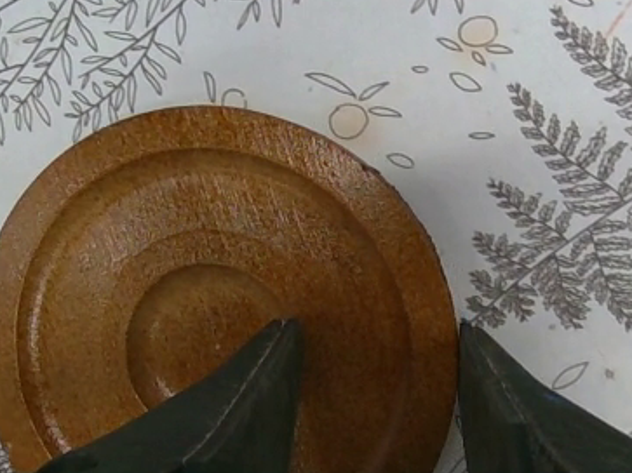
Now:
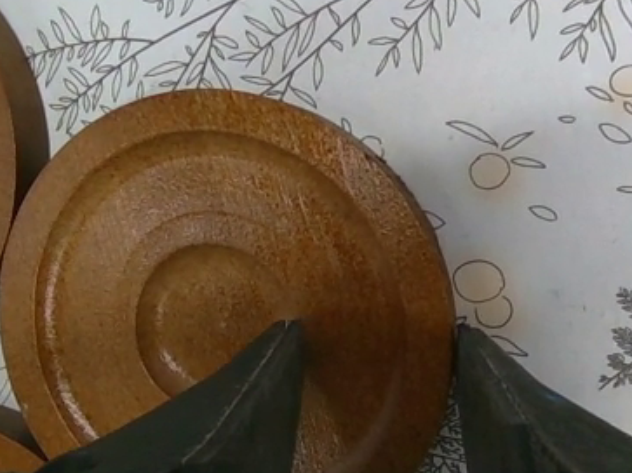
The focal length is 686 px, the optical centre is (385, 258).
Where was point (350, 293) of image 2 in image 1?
moved
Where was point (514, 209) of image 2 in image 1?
[373, 158]
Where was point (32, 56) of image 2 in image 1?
out of view
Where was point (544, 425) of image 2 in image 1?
on the gripper
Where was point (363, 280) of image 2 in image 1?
moved
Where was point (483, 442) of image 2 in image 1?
on the gripper
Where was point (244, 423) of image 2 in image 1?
on the gripper
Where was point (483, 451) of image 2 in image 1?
on the gripper
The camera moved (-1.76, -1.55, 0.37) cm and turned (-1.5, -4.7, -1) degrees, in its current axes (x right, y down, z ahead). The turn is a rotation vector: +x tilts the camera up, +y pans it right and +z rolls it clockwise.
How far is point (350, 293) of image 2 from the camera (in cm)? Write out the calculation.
In image 1: it moved, so can't triangulate
Estimated depth ≈ 14.9 cm
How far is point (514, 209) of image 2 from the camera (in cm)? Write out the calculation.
In image 1: (373, 158)
Lens distortion: small
Corrected for the turn = (373, 158) rotated by (1.5, 4.7, 1) degrees = (431, 140)
Shift in x = 431 − 514 = -83 px
Pixels from centre = 431 − 385 = 46 px
Depth = (focal length × move right − pixels from centre × move ahead) ÷ shift = (686 × (-1.76) − 46 × 0.37) ÷ (-83) = (-1207.36 − 17.02) ÷ (-83) = -1224.38 ÷ (-83) = 14.8 cm
